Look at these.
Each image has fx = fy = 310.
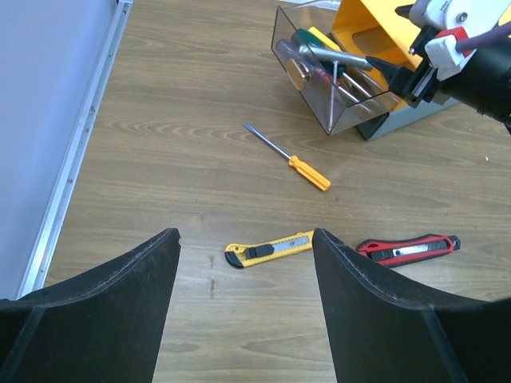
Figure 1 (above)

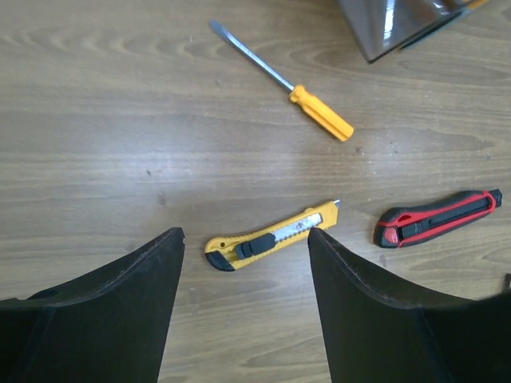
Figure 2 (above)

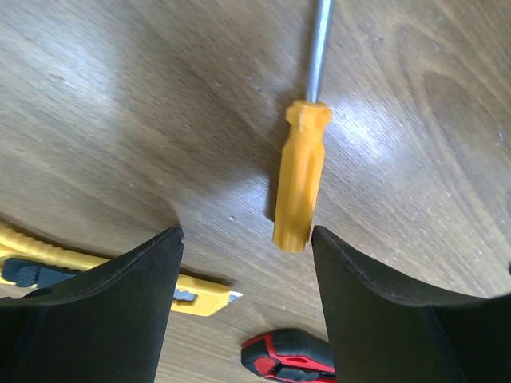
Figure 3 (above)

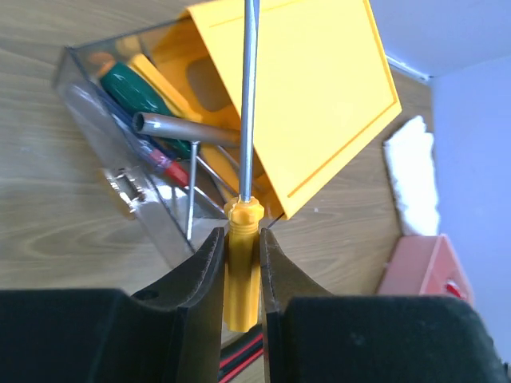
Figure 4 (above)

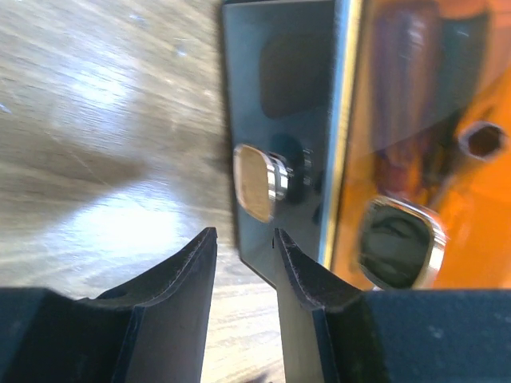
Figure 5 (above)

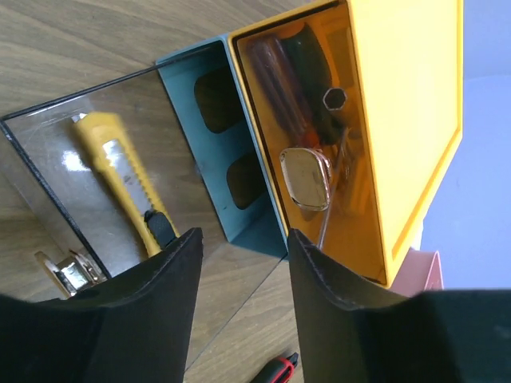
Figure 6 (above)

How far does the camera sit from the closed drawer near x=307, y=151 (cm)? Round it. From the lens, the closed drawer near x=307, y=151 is about 16 cm away.
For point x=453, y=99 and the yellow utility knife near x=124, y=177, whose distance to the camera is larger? Between point x=453, y=99 and the yellow utility knife near x=124, y=177, the object deeper in the scene is point x=453, y=99.
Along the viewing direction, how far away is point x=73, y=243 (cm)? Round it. Point x=73, y=243 sits 19 cm from the camera.
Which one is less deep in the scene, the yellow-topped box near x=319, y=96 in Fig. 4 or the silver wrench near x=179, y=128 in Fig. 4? Weighing the yellow-topped box near x=319, y=96 in Fig. 4 against the silver wrench near x=179, y=128 in Fig. 4 for camera distance, the nearer is the silver wrench.
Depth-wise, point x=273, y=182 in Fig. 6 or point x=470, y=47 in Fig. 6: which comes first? Out of point x=273, y=182 in Fig. 6 and point x=470, y=47 in Fig. 6, closest to the camera is point x=273, y=182 in Fig. 6.
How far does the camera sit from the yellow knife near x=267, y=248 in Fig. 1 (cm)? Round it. The yellow knife near x=267, y=248 in Fig. 1 is at a depth of 40 cm.
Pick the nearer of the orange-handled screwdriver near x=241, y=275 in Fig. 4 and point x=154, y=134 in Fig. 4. Between the orange-handled screwdriver near x=241, y=275 in Fig. 4 and point x=154, y=134 in Fig. 4, the one that comes first in depth is the orange-handled screwdriver near x=241, y=275 in Fig. 4.
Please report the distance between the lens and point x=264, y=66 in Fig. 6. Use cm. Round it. Relative to the camera, point x=264, y=66 in Fig. 6 sits at a depth of 17 cm.
